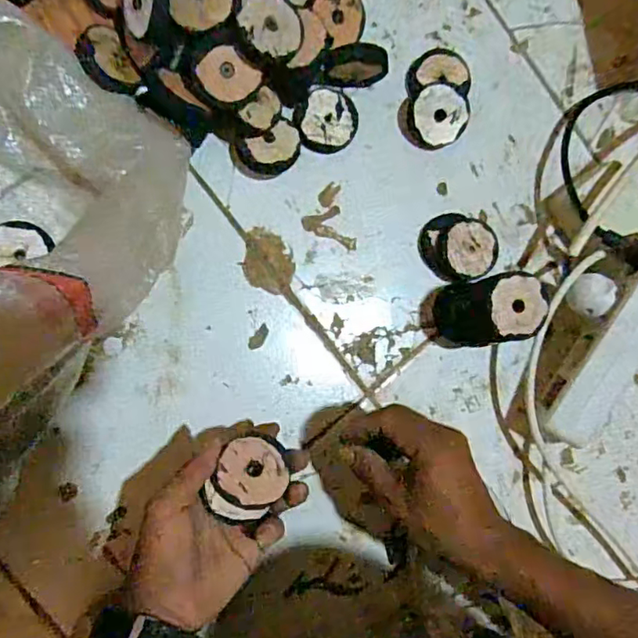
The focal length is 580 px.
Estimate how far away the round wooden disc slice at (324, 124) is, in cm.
48.0
